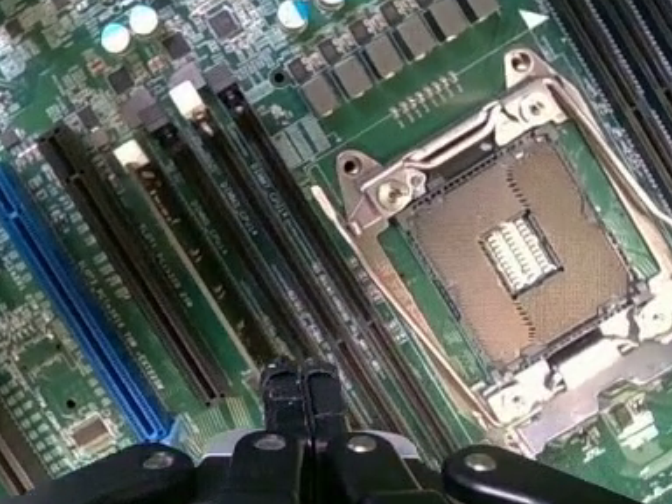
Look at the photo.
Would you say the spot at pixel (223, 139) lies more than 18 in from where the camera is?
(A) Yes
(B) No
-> (B) No
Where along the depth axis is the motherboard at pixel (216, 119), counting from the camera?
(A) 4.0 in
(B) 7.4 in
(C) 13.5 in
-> (B) 7.4 in
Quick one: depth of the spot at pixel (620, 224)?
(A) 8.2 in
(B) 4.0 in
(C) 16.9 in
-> (A) 8.2 in
